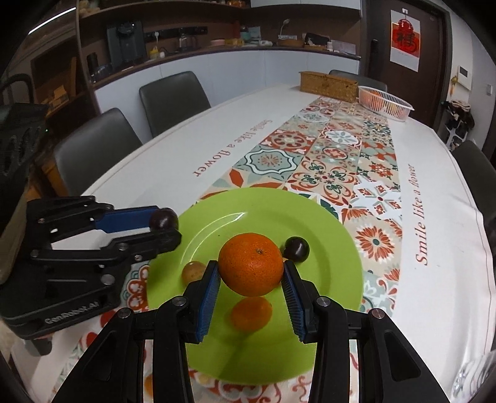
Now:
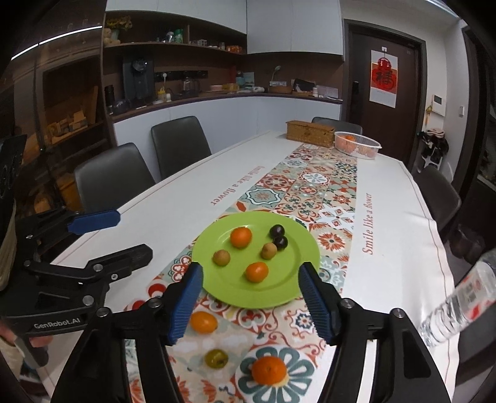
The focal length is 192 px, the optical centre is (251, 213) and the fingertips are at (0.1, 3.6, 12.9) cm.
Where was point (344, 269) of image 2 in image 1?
[393, 295]
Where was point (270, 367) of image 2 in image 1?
out of view
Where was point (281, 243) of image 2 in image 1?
[299, 253]
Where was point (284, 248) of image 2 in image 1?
[302, 261]
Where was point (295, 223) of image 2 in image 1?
[321, 209]
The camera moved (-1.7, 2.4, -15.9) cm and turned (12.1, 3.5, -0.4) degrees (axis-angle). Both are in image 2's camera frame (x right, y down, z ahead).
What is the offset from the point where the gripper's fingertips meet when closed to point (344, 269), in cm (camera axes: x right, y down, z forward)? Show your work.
Same point in image 1: (393, 295)
Lens distortion: too large to triangulate
Estimated depth ≈ 30.1 cm
Right of the camera ≈ 16.7 cm
Down from the camera ≈ 10.0 cm
From the fingertips = (right, down, depth) − fingertips = (16.7, 10.0, 30.1) − (0.1, 3.6, 12.9) = (16.6, 6.4, 17.2) cm
Between the fingers? no
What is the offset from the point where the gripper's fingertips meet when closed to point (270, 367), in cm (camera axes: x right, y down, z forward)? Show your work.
Same point in image 1: out of view, so can't triangulate
Estimated depth ≈ 15.6 cm
Right of the camera ≈ 2.1 cm
Down from the camera ≈ 16.6 cm
From the fingertips = (right, down, depth) − fingertips = (2.1, 16.6, 15.6) − (0.1, 3.6, 12.9) = (2.0, 13.0, 2.7) cm
Between the fingers? no
